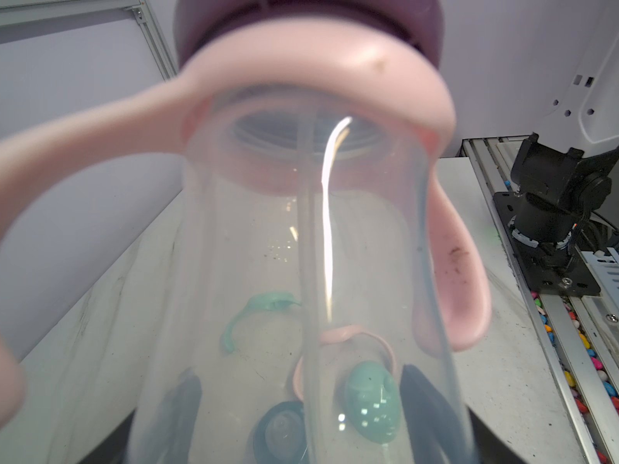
Q: Depth of the point at (600,63) from the viewer (meters)? No need to be exact.
A: Around 0.24 m.
Q: camera to the point at (17,204) distance pls
(in meters) No need to be exact.
A: Around 0.05 m.
Q: distance camera the point at (556,287)
(in meters) No need to be exact.
A: Around 0.34 m.
Q: Calculate the distance from the point at (302,440) to the point at (556,287). (in meters) No need to be exact.
A: Around 0.36 m.
Q: What's the camera's distance to the point at (465,165) (meters)? No need to be exact.
A: Around 0.57 m.
